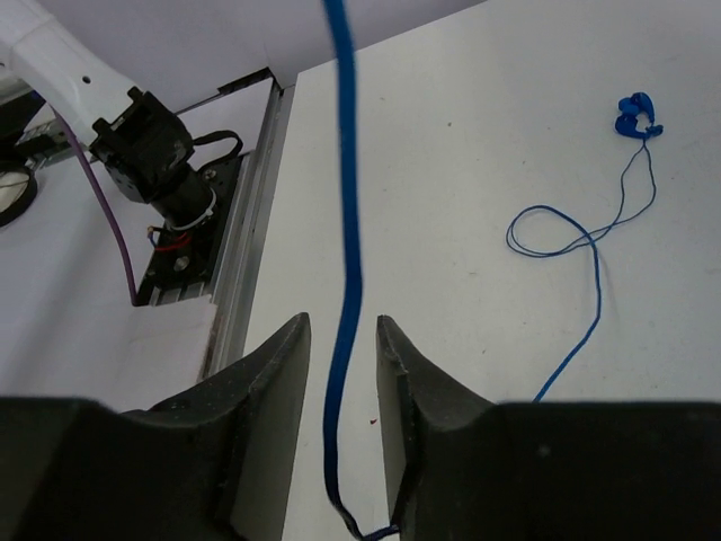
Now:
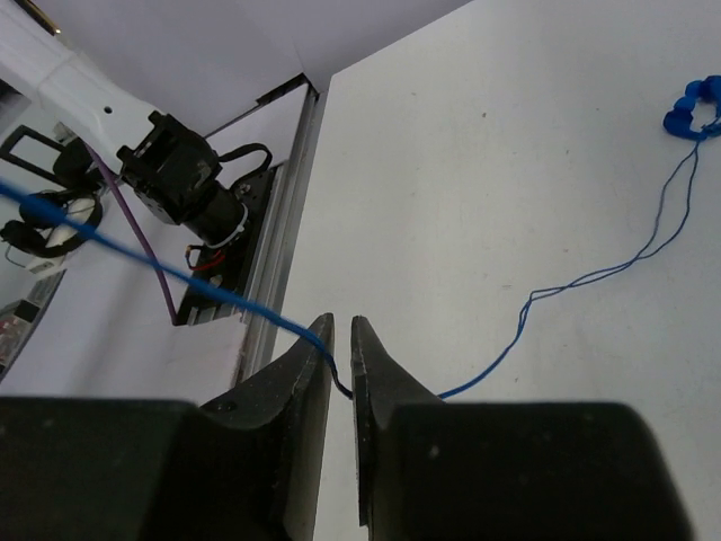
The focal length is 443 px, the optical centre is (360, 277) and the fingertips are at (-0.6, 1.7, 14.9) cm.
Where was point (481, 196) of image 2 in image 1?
[448, 196]
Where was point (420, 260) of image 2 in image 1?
[393, 249]
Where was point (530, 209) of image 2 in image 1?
[493, 208]
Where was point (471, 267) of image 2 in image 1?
[441, 257]
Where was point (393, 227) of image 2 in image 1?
[366, 218]
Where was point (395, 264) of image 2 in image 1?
[369, 252]
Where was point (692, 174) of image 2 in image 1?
[649, 162]
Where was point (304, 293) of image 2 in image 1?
[278, 277]
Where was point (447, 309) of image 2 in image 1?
[420, 292]
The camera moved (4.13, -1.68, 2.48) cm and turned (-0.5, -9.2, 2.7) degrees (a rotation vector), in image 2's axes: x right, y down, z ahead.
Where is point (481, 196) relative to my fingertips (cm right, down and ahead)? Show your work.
Match in image 1: (448, 196)
Lens distortion: small
Corrected for the turn = (448, 196) rotated by (0.5, 9.2, -2.7) degrees = (521, 182)
Parallax in x = 521 − 481 = 40 px
Pixels from centre = 521 − 360 = 161 px
Depth = (focal length × move right − pixels from centre × move ahead) ÷ parallax = (443 × 4.13 − 161 × 2.48) ÷ 40 = (1829.59 − 399.28) ÷ 40 = 1430.31 ÷ 40 = 35.8 cm
Right of the camera = (x − centre x) × depth ÷ focal length = (481 − 360) × 35.8 ÷ 443 = 9.8 cm
Down from the camera = (y − centre y) × depth ÷ focal length = (196 − 277) × 35.8 ÷ 443 = -6.5 cm
Offset = (right, down, depth) − fingertips = (9.8, -6.5, 35.8) − (-0.6, 1.7, 14.9) = (10.4, -8.2, 20.9) cm
Would the fingertips close on that exact spot? no
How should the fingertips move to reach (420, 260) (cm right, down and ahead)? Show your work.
Match in image 1: (393, 249)
Lens distortion: small
Corrected for the turn = (393, 249) rotated by (0.5, 9.2, -2.7) degrees = (465, 241)
Parallax in x = 465 − 420 = 45 px
Pixels from centre = 465 − 360 = 105 px
Depth = (focal length × move right − pixels from centre × move ahead) ÷ parallax = (443 × 4.13 − 105 × 2.48) ÷ 45 = (1829.59 − 260.4) ÷ 45 = 1569.19 ÷ 45 = 34.9 cm
Right of the camera = (x − centre x) × depth ÷ focal length = (420 − 360) × 34.9 ÷ 443 = 4.7 cm
Down from the camera = (y − centre y) × depth ÷ focal length = (260 − 277) × 34.9 ÷ 443 = -1.3 cm
Offset = (right, down, depth) − fingertips = (4.7, -1.3, 34.9) − (-0.6, 1.7, 14.9) = (5.3, -3.0, 20.0) cm
Would the fingertips close on that exact spot? no
